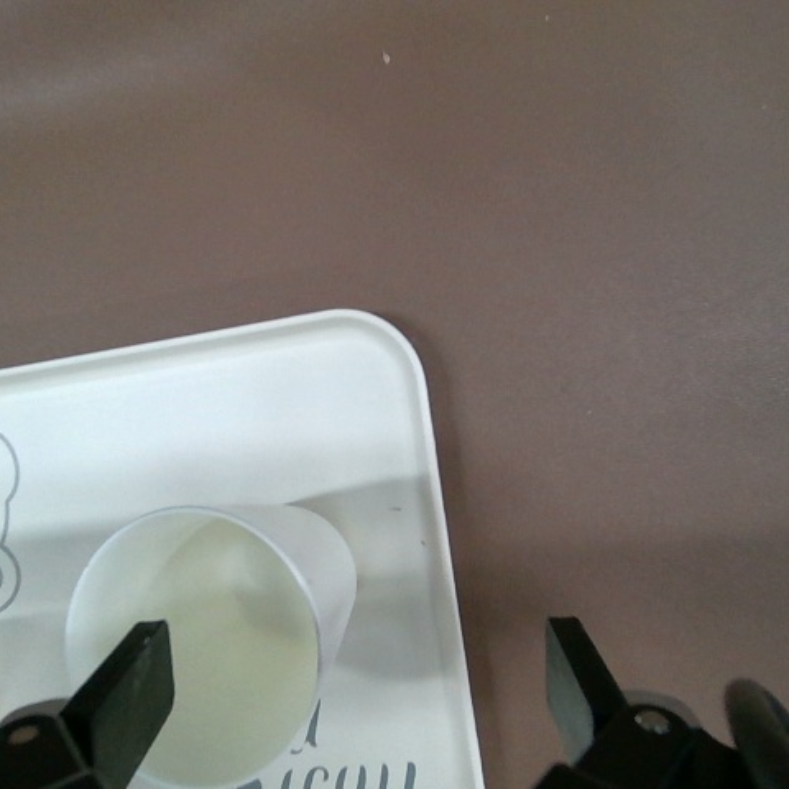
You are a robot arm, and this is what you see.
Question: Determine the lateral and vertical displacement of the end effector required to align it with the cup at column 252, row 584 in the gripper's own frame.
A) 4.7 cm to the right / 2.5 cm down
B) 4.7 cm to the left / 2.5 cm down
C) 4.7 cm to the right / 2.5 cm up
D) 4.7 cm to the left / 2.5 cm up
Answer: B

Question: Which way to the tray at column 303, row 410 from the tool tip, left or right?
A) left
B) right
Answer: A

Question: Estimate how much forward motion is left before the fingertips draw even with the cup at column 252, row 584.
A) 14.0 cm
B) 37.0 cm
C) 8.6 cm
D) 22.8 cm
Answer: C

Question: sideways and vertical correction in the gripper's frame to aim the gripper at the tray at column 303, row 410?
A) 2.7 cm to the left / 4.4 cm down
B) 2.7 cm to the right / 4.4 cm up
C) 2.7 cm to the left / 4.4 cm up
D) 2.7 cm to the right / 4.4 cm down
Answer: C

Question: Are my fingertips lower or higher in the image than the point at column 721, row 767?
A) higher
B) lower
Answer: A

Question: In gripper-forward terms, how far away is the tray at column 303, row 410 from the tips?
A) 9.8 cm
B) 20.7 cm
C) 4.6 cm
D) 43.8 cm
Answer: A

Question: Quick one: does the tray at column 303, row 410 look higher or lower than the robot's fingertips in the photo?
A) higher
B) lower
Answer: A

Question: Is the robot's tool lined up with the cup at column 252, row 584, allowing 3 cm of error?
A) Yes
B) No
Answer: B

